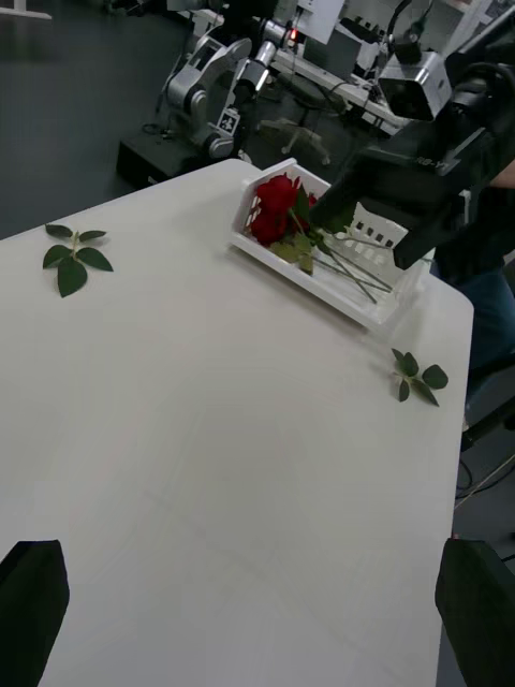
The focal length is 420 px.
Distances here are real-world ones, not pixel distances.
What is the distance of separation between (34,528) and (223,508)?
17.9 cm

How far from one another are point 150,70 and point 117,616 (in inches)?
180.70

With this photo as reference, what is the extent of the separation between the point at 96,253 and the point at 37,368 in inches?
9.18

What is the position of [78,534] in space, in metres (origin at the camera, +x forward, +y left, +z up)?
(0.378, 0.160, -0.173)

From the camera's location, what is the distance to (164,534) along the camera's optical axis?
0.405 m

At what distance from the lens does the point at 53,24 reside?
3783 mm

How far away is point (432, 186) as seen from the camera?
1.100 ft

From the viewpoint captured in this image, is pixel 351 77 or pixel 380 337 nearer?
pixel 380 337

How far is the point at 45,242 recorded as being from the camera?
2.063ft

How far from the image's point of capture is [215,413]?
52.5cm

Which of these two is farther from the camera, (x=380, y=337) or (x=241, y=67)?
(x=241, y=67)

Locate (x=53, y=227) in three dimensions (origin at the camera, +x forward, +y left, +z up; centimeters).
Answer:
(64.9, 31.4, 18.2)

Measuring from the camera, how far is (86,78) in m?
3.208

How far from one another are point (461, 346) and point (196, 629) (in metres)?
0.745

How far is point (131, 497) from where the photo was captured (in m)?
0.417

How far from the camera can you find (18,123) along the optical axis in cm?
239.2

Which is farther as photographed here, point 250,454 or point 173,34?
point 173,34
